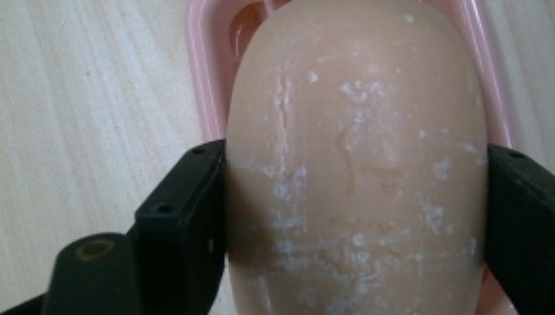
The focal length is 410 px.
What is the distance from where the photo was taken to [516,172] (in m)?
0.075

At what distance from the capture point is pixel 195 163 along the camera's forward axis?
0.278 ft

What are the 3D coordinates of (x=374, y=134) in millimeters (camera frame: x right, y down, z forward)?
(17, -4, 72)

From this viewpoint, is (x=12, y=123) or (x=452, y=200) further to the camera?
(x=12, y=123)

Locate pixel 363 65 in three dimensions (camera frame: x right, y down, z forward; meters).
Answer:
(0.016, -0.017, 0.073)

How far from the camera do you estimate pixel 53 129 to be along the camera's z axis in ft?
0.527

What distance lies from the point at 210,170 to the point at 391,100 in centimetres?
3.7

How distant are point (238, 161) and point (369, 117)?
2.7 cm

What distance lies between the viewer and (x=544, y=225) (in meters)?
0.066

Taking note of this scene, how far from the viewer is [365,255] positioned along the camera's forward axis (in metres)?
0.072

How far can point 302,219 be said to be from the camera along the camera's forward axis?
0.074 m

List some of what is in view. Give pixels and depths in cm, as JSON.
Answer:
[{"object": "beige soap bar", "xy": [355, 166], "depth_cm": 7.2}, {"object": "pink soap dish", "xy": [208, 16], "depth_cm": 11.9}]

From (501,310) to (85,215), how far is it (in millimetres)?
143

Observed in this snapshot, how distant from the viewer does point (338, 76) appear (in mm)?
73

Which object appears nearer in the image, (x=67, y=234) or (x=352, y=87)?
(x=352, y=87)

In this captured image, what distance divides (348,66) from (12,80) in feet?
0.476

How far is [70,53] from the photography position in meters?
0.159
